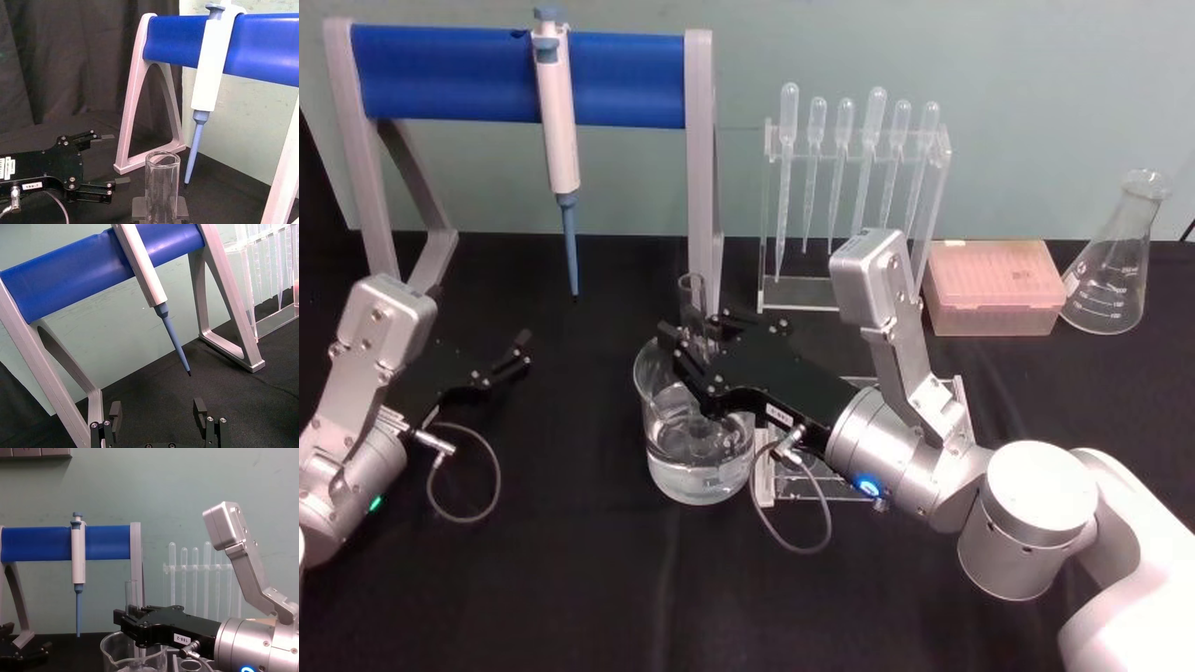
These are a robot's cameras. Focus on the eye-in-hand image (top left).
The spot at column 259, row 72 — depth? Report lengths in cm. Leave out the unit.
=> 29.3
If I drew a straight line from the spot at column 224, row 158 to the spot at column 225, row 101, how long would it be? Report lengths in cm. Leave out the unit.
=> 20.8
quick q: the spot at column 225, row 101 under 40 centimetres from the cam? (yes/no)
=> no
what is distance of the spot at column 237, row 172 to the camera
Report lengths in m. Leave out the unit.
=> 0.505
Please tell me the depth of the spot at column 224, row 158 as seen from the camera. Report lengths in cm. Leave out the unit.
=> 93.0
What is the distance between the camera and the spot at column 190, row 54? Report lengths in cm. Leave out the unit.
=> 37.0
